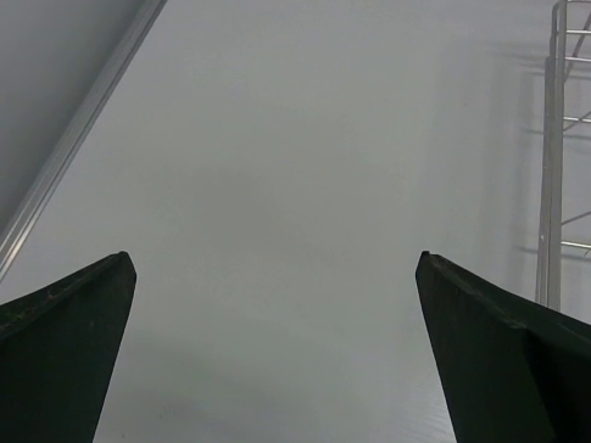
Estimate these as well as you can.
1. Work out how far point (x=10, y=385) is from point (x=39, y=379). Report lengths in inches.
0.4 in
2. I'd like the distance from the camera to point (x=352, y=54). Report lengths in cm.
46.8 cm
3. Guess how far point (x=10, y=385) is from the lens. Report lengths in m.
0.087 m
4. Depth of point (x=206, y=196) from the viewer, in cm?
42.6 cm
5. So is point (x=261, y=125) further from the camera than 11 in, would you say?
Yes
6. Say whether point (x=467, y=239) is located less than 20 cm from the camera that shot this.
No
